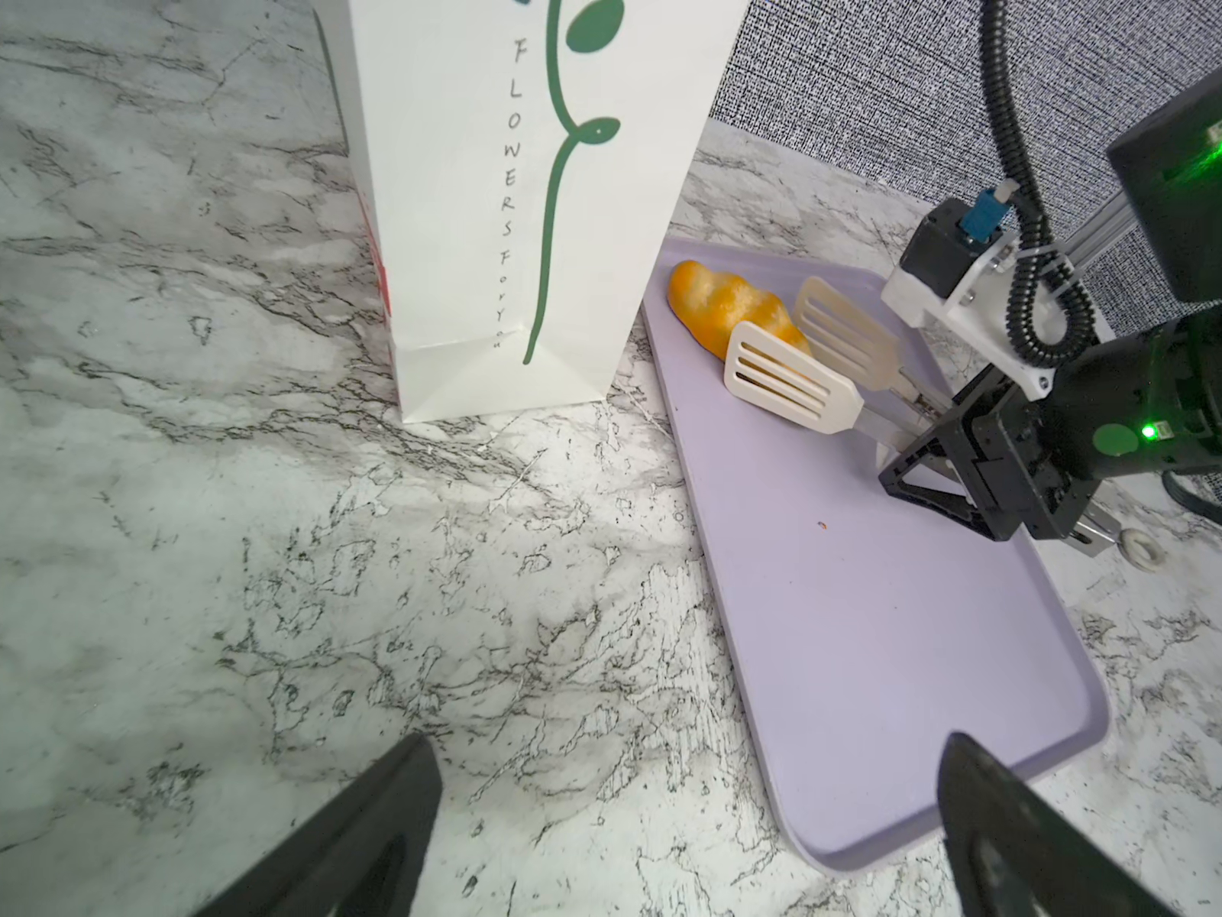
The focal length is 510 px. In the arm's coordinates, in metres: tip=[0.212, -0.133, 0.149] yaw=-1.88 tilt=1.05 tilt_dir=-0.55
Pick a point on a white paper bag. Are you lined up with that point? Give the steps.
White paper bag: at (522, 200)
Going straight down, the gripper lands at: (542, 785)
Gap right in the picture: about -0.049 m
Gap up in the picture: about 0.170 m
Picture right, in the arm's axes = (cos(yaw), sin(yaw)) = (cos(-1.88), sin(-1.88)) = (-0.304, -0.953)
Picture up, in the arm's axes = (-sin(yaw), cos(yaw)) = (0.953, -0.304)
Move = gap right * picture right + gap up * picture up = -0.049 * (-0.304, -0.953) + 0.170 * (0.953, -0.304) = (0.177, -0.005) m
Goal = tip + move = (0.212, -0.133) + (0.177, -0.005) = (0.389, -0.138) m
Distance to move = sqrt(0.177^2 + (-0.005)^2) = 0.177 m
Lined up (within 0.02 m)? 0.177 >= 0.02, so no
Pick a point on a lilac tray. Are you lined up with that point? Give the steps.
Lilac tray: at (880, 636)
Going straight down, the gripper lands at: (542, 785)
Gap right in the picture: about 0.188 m
Gap up in the picture: about 0.072 m
Picture right, in the arm's axes = (cos(yaw), sin(yaw)) = (cos(-1.88), sin(-1.88)) = (-0.304, -0.953)
Picture up, in the arm's axes = (-sin(yaw), cos(yaw)) = (0.953, -0.304)
Move = gap right * picture right + gap up * picture up = 0.188 * (-0.304, -0.953) + 0.072 * (0.953, -0.304) = (0.011, -0.201) m
Goal = tip + move = (0.212, -0.133) + (0.011, -0.201) = (0.223, -0.334) m
Distance to move = sqrt(0.011^2 + (-0.201)^2) = 0.201 m
Lined up (within 0.02 m)? 0.201 >= 0.02, so no
